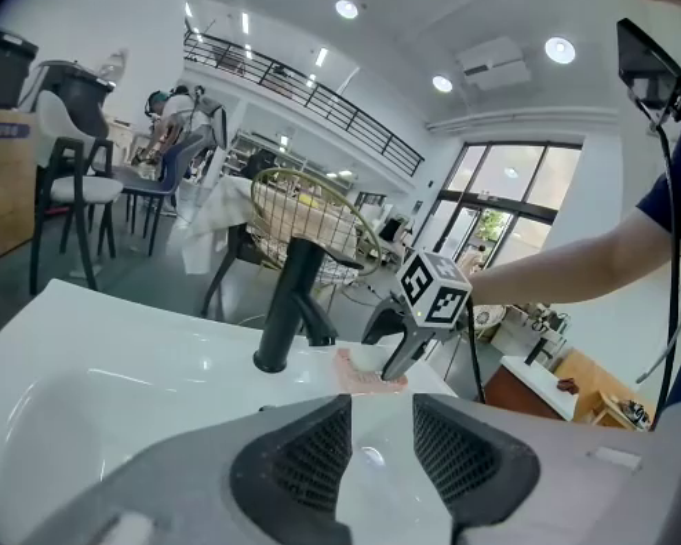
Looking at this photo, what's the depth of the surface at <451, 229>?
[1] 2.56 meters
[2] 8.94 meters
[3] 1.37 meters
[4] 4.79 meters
4
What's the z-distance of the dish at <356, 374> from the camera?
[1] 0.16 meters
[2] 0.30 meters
2
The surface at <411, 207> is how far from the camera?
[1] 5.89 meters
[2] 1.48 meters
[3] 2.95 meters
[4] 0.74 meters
1
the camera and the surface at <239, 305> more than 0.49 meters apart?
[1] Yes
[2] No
1
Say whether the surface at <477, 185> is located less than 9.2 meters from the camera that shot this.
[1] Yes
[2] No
1
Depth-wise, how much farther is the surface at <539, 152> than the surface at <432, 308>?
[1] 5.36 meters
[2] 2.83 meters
2
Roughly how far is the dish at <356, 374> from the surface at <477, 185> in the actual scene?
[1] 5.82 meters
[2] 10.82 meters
1
